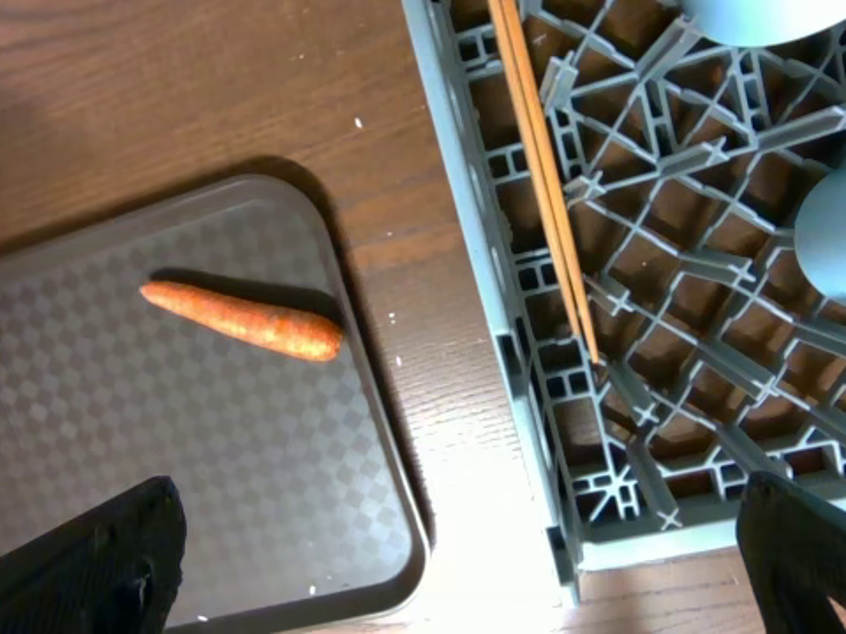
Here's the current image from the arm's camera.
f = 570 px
Give the straight-line distance between the carrot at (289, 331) and the tool tip. Answer in centimeters. -> 27 cm
